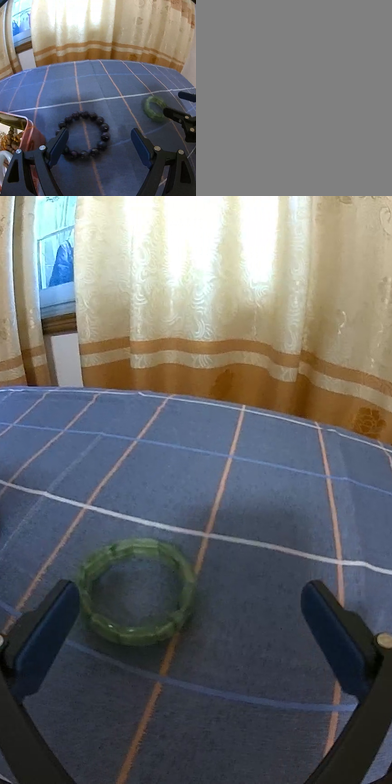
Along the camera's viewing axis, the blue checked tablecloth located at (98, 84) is 22.0cm out.
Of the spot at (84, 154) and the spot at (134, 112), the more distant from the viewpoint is the spot at (134, 112).
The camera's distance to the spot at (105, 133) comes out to 12.4cm.
